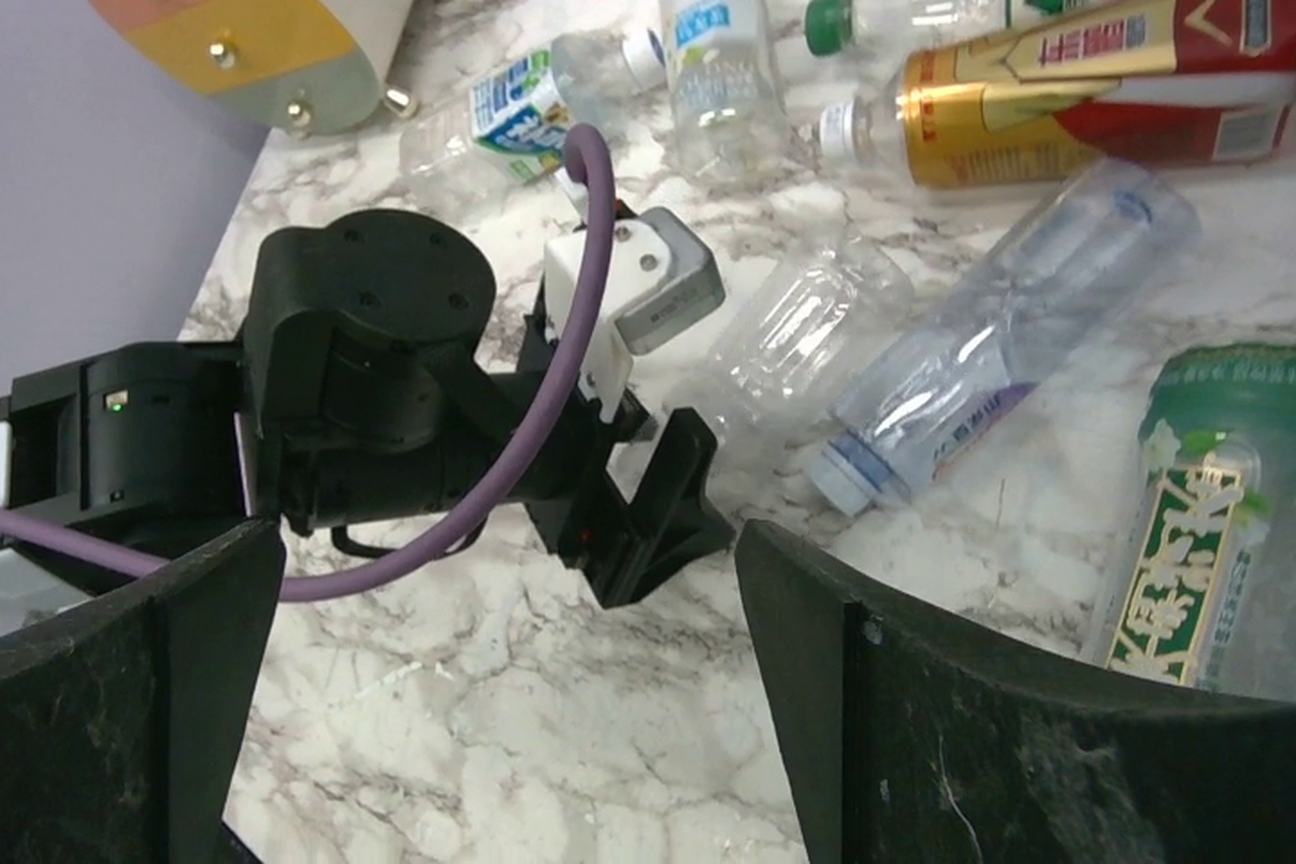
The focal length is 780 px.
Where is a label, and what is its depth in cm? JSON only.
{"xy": [521, 117], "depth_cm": 51.6}
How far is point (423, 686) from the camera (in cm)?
49.7
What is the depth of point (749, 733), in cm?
37.9
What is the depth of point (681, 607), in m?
0.42
